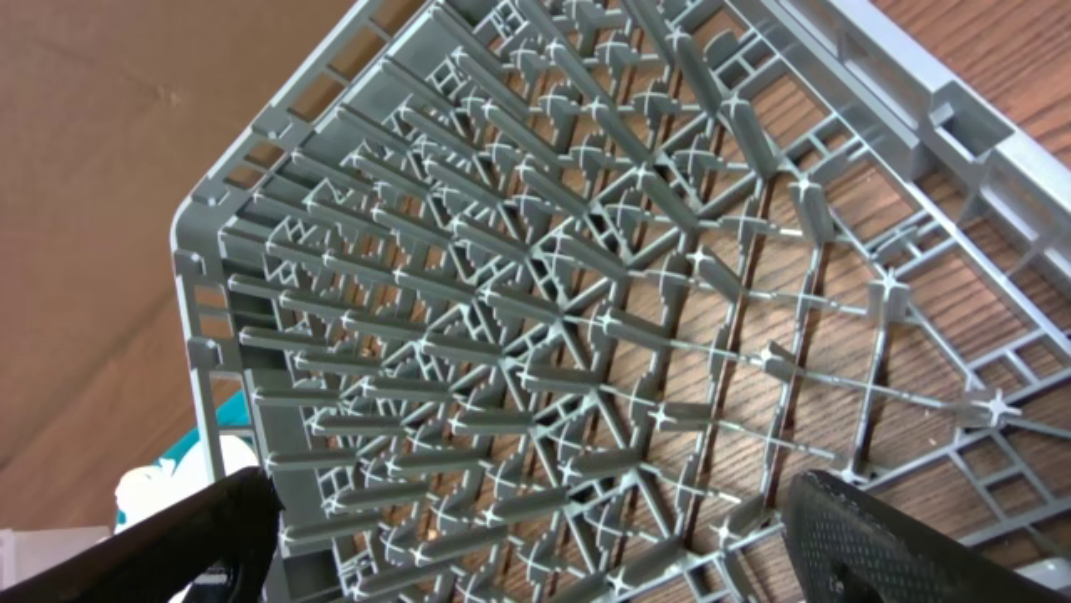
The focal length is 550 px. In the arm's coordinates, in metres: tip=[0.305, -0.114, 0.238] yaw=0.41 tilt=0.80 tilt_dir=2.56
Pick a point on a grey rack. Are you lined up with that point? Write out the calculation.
Grey rack: at (399, 181)
Where the gripper would land if it went straight down: (746, 446)
Error right in the image ≈ -0.253 m
Error up in the image ≈ 0.205 m
Image right, in the arm's axes = (cos(yaw), sin(yaw)) = (cos(0.41), sin(0.41)) = (0.917, 0.399)
Image up, in the arm's axes = (-sin(yaw), cos(yaw)) = (-0.399, 0.917)
Move = error right × image right + error up × image up = -0.253 × (0.917, 0.399) + 0.205 × (-0.399, 0.917) = (-0.314, 0.087) m
New position = tip + move = (0.305, -0.114) + (-0.314, 0.087) = (-0.009, -0.027) m
Distance to move = √((-0.314)² + 0.087²) = 0.326 m
Lined up (within 0.02 m)? 0.326 ≥ 0.02, so no
